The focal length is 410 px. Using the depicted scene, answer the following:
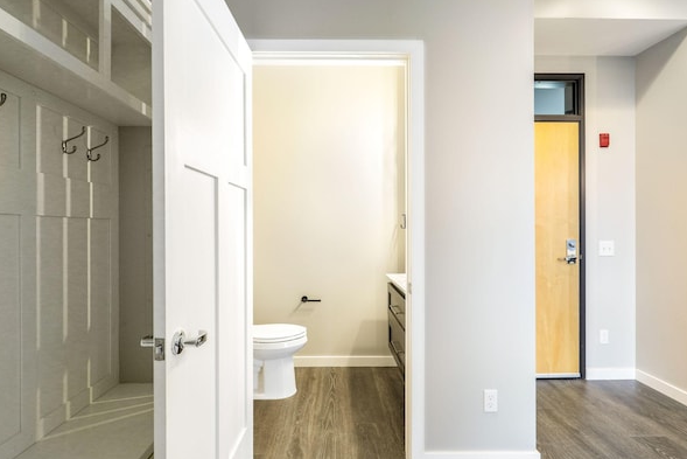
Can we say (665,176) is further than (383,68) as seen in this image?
No

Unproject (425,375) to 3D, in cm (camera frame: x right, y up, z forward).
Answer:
(41, -73, 203)

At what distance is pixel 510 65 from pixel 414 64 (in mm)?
479

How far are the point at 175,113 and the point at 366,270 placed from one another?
266 centimetres

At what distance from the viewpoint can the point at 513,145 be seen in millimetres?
2052

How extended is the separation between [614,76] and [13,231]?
12.8 ft

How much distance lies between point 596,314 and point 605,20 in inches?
83.1

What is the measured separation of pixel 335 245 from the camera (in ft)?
11.7

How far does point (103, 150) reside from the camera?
1850mm

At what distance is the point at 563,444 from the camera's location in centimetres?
223

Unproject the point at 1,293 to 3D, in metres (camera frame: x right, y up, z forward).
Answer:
(-1.09, -0.20, 1.29)

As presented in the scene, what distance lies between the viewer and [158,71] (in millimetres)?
1005

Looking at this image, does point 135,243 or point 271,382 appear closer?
point 135,243

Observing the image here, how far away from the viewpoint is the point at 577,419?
252 cm

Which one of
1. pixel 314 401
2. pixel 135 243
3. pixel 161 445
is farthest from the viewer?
pixel 314 401

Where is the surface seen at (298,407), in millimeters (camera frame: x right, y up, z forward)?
(-304, -1184, 2698)

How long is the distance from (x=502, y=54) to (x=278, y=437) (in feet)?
7.78

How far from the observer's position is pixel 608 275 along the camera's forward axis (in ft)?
10.5

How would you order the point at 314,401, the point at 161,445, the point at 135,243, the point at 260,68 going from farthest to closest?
the point at 260,68 → the point at 314,401 → the point at 135,243 → the point at 161,445

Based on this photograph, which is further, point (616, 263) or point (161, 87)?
point (616, 263)

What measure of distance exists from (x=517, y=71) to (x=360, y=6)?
0.84 m

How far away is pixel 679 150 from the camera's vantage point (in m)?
2.80

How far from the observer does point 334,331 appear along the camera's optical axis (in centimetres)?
354
